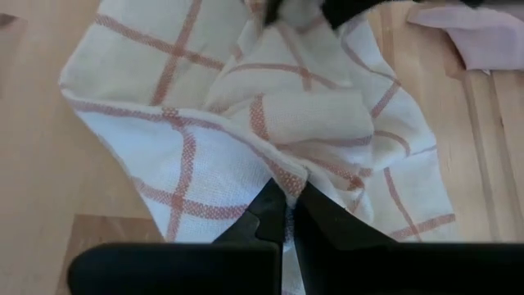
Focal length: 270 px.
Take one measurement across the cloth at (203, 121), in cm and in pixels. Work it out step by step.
Physical size ~ 24.1 cm
Edge pixels: (84, 121), (424, 121)
Size in the image = 424 - 84 = 340 px
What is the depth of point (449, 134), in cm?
26.3
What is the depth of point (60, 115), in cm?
14.4
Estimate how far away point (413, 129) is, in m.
0.21
